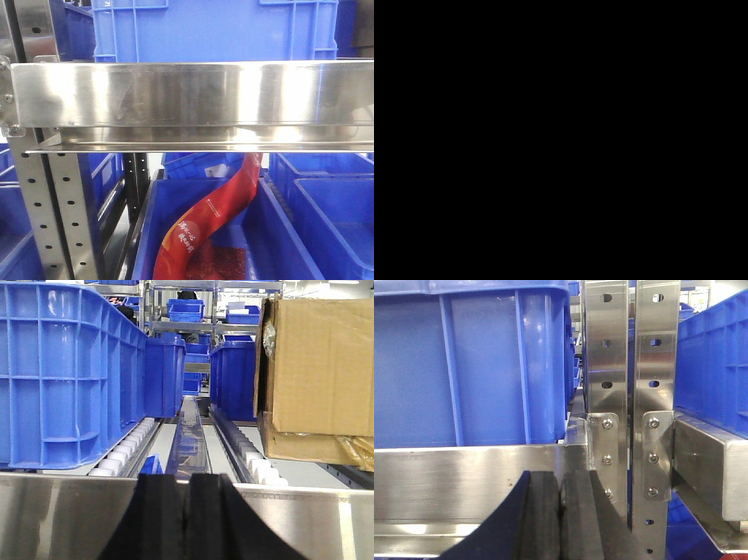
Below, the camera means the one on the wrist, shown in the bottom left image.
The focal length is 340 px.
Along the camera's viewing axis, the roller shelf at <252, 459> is 42.6 cm out.
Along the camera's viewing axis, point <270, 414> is 41.6 cm out.
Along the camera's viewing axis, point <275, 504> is 24.9 cm out.
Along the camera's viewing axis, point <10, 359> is 29.1 cm out.
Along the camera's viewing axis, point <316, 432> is 40.8 cm out.
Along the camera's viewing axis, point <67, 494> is 23.8 cm out.
